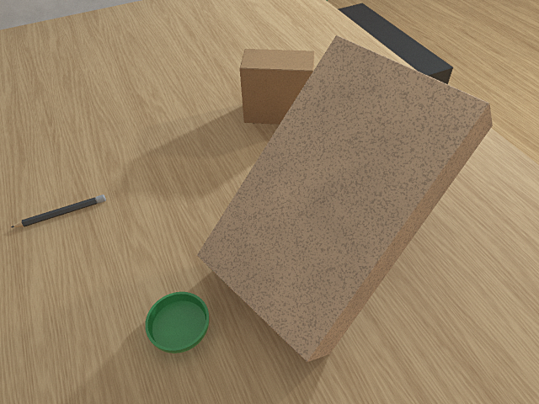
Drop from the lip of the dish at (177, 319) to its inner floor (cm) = 1
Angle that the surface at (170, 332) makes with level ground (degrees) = 0
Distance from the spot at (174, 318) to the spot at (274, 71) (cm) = 29
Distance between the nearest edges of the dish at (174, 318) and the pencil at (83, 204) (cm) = 15
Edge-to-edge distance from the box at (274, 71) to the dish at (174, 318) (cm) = 25
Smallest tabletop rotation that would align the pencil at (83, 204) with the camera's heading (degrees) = 67
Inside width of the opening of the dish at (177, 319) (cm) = 5
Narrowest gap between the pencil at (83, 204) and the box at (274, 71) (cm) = 19
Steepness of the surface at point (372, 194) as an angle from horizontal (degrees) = 40
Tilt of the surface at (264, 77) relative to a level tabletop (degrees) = 90
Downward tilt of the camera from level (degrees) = 48
